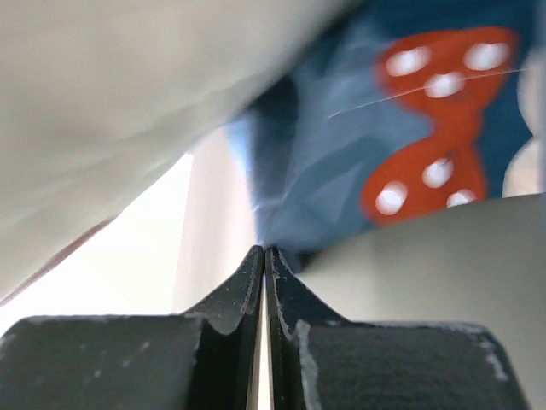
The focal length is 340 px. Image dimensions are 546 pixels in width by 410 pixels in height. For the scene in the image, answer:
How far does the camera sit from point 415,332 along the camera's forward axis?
0.032 meters

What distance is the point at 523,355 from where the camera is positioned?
0.134 metres

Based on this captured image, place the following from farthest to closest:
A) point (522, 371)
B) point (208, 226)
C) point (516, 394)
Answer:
point (208, 226) > point (522, 371) > point (516, 394)

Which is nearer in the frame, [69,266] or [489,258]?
[489,258]

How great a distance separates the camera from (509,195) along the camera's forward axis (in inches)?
5.72

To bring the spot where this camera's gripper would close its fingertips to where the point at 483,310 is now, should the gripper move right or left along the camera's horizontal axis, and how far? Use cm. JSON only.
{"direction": "right", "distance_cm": 9.8}

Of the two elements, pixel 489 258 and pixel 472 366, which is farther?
pixel 489 258

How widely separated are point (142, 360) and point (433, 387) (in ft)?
0.086

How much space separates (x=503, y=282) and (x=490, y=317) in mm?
17

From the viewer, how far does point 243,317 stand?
74 mm

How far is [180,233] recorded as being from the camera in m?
0.806

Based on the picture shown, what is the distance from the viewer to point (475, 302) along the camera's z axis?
0.504 feet

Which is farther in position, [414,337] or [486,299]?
[486,299]

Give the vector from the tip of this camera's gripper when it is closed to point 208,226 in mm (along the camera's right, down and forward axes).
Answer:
(-112, 8, 419)

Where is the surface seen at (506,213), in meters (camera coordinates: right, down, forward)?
(0.103, 0.001, 0.147)

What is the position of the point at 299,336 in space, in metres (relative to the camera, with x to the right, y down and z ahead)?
(0.002, 0.013, 0.033)

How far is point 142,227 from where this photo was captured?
77.4 centimetres

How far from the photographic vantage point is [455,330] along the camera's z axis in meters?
0.032

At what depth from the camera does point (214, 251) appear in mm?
514

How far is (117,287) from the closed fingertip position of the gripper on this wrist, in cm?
70.4

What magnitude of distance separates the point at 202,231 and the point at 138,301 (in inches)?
11.40

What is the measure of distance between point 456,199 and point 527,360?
0.073m

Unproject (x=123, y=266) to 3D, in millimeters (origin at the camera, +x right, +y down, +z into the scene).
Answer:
(-348, 129, 748)

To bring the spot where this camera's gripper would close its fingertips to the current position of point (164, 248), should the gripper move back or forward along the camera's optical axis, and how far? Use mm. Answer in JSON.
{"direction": "forward", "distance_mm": 639}

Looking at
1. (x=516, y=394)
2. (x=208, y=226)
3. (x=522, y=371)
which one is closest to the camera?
(x=516, y=394)

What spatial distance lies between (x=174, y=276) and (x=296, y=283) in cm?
74.7

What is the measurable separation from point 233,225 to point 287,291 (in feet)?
1.212
